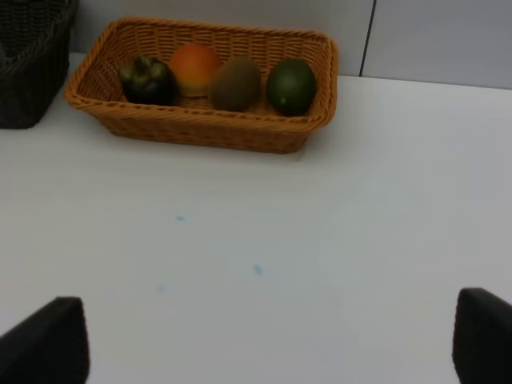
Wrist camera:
How wide does the hand have to open to take the orange-red fruit?
[A] 3.0 centimeters [B] 5.7 centimeters
[B]
Tell me the actual length of the orange basket at x=93, y=90.
[A] 123.2 centimeters [B] 60.4 centimeters [C] 29.6 centimeters
[C]
From the camera, how far is the orange-red fruit?
[A] 60.4 centimeters [B] 237.0 centimeters [C] 119.7 centimeters [D] 30.5 centimeters
[A]
